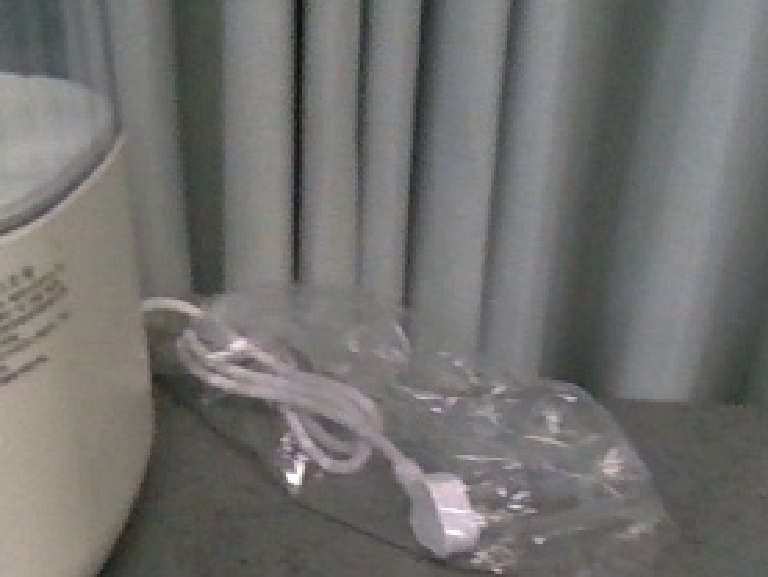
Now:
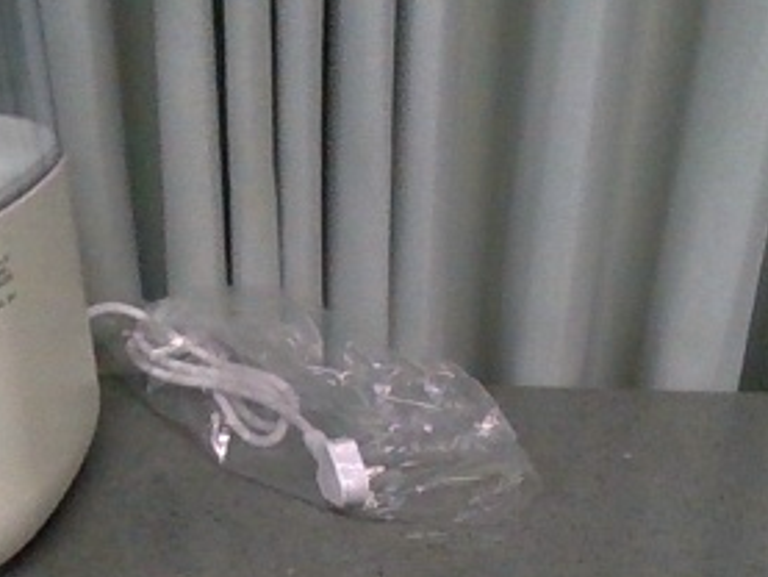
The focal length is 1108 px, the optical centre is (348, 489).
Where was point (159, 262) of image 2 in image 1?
[215, 244]
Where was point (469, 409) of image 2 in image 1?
[595, 443]
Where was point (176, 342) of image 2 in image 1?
[236, 345]
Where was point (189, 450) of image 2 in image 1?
[255, 476]
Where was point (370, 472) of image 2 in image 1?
[481, 521]
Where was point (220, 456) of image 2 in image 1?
[293, 486]
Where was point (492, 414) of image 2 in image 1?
[619, 448]
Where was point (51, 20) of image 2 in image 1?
out of view
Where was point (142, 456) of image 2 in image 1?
[200, 483]
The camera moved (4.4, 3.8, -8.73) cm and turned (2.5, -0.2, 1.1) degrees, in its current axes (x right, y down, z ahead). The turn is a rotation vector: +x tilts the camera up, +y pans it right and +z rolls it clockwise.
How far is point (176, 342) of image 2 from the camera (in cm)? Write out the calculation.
Match in image 1: (236, 345)
Lens distortion: small
Corrected for the turn = (236, 345) rotated by (-2.5, 0.2, -1.1) degrees = (238, 396)
Shift in x = 238 − 176 = 62 px
Pixels from centre = 238 − 348 = -110 px
Depth = (focal length × move right − pixels from centre × move ahead) ÷ shift = (1108 × 4.4 − (-110) × (-8.73)) ÷ 62 = (4875.2 − 960.3) ÷ 62 = 3914.9 ÷ 62 = 63.1 cm
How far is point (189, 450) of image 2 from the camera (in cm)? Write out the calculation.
Match in image 1: (255, 476)
Lens distortion: small
Corrected for the turn = (255, 476) rotated by (-2.5, 0.2, -1.1) degrees = (259, 526)
Shift in y = 526 − 450 = 76 px
Pixels from centre = 526 − 489 = 37 px
Depth = (focal length × move down − pixels from centre × move ahead) ÷ shift = (1108 × 3.8 − 37 × (-8.73)) ÷ 76 = (4210.4 − (-323.01)) ÷ 76 = 4533.41 ÷ 76 = 59.7 cm
